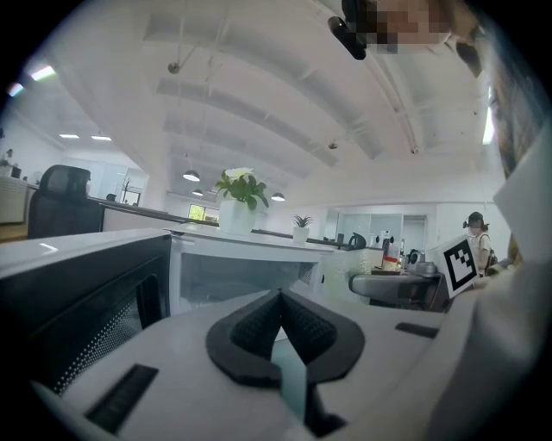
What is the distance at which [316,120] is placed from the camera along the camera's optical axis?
250.4 cm

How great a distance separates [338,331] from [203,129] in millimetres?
4600

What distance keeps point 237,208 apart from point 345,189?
431.7 cm

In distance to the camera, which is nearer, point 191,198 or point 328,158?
point 328,158

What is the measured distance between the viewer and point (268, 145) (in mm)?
3654

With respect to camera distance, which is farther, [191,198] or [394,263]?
[191,198]

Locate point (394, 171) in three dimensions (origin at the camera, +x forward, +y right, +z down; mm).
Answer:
(2678, 3155, -1356)

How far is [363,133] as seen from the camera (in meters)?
2.43

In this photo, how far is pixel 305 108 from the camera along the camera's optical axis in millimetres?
2260

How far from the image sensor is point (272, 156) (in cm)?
411.9

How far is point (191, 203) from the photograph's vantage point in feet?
17.75

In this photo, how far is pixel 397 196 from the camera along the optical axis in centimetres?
266.2

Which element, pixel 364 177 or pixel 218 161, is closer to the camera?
pixel 364 177

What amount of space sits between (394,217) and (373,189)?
1.44 meters

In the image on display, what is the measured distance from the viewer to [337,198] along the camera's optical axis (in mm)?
4008

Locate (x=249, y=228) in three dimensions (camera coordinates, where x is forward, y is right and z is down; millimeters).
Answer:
(274, -59, 15)

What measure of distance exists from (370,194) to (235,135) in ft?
14.10
